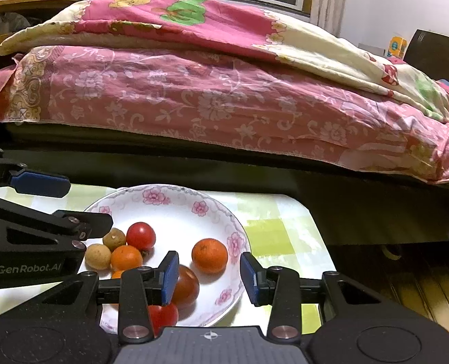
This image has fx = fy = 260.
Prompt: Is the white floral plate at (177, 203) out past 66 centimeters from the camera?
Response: No.

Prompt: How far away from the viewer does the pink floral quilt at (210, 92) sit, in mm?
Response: Roughly 287 millimeters from the viewpoint.

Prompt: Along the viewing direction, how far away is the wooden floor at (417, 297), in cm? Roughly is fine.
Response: 53 centimeters from the camera.

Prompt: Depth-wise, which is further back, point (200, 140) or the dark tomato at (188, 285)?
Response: Probably point (200, 140).

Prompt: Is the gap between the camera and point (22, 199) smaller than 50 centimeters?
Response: Yes.

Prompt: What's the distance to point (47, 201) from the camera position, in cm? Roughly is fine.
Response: 28 centimeters.

